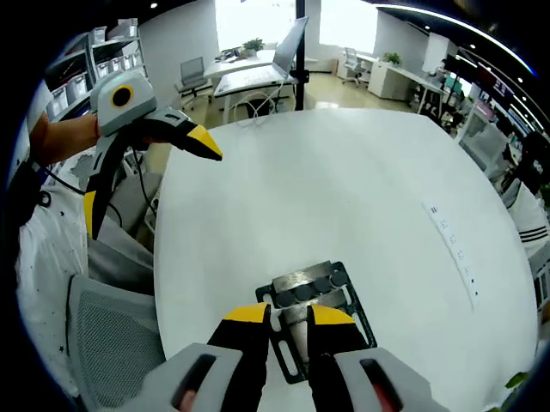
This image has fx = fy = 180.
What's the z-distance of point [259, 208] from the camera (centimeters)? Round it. Close to 33 centimeters.
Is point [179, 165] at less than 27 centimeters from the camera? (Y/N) N
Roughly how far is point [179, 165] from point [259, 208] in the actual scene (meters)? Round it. Just about 0.27 meters.
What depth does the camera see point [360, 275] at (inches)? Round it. Roughly 10 inches.
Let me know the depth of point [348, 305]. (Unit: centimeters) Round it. Estimated at 23 centimeters.
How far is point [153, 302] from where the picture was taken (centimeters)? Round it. Maybe 24 centimeters.
